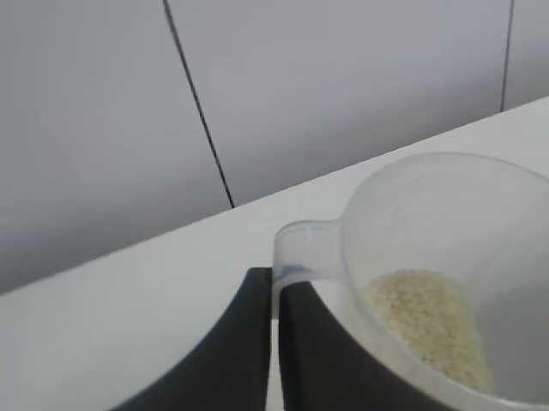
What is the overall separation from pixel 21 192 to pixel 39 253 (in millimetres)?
92

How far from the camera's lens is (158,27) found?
1.394ft

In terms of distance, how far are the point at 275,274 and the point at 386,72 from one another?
1.623 ft

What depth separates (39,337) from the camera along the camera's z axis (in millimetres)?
404

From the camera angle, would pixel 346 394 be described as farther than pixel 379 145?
No

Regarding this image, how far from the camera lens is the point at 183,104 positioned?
19.26 inches

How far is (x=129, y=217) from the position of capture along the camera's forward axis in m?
0.551

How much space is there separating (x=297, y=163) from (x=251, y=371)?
0.525 meters

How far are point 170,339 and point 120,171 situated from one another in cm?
23.1

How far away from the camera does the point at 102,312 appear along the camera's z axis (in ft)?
1.342

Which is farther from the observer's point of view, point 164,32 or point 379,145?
point 379,145

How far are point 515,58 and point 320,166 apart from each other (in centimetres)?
30.6

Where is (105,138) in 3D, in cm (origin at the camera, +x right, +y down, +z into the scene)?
(-18.8, -6.1, 48.0)

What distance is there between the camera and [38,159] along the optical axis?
18.40 inches

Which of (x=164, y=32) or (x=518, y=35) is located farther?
(x=518, y=35)

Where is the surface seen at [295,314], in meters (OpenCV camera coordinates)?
(0.003, 0.025, 0.092)

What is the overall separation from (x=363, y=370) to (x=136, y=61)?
1.409 ft

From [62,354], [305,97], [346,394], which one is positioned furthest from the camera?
[305,97]

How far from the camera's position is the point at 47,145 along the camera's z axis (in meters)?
0.461

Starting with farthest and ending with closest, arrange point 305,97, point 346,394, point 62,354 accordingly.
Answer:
point 305,97, point 62,354, point 346,394

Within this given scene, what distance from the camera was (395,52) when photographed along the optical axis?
54.3 centimetres

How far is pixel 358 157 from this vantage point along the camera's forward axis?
61.8 centimetres

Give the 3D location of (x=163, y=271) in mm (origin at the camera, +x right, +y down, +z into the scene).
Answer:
(-113, 75, 429)
